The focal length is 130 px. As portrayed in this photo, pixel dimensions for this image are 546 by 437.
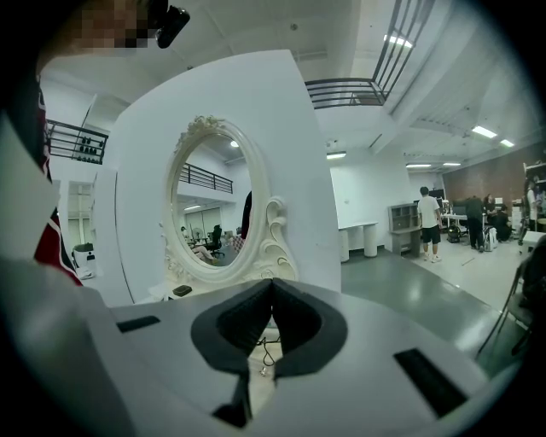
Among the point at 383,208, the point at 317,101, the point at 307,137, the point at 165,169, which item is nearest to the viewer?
the point at 307,137

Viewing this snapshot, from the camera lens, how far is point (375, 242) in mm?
2535

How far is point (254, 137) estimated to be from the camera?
0.41 m

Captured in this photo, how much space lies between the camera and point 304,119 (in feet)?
1.25

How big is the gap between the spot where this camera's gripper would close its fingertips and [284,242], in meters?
0.29

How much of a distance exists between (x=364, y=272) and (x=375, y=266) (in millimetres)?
367

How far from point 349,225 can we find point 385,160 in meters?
1.99

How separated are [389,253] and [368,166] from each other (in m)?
2.21

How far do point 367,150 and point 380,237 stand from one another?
2259 mm

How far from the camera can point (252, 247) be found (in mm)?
394

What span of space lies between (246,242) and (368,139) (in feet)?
11.06

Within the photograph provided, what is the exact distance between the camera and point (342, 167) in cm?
280.2

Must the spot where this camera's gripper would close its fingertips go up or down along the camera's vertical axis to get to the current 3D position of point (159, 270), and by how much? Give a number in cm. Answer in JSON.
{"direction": "down", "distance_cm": 25.0}

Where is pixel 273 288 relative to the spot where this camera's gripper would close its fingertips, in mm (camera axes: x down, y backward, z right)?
(6, 9, 7)

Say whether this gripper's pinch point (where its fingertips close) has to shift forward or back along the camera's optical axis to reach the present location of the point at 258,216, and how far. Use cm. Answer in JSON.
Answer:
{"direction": "forward", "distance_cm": 28.1}

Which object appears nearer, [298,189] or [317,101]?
[298,189]

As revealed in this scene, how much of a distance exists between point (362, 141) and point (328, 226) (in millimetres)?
3187

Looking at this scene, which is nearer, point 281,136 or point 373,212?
point 281,136

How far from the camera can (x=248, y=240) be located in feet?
1.30

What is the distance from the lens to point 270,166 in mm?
404

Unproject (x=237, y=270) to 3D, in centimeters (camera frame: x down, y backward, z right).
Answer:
(18.0, -41.1, -12.1)

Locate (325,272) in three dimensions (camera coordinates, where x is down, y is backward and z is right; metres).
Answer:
(0.182, -0.385, 0.171)

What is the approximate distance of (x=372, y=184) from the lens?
267.9 centimetres

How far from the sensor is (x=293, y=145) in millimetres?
392

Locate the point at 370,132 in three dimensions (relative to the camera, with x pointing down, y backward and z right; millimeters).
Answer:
(-1689, -1930, 1950)

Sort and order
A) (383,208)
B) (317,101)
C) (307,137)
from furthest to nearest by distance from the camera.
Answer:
(383,208) → (317,101) → (307,137)

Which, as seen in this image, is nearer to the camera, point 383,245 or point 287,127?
point 287,127
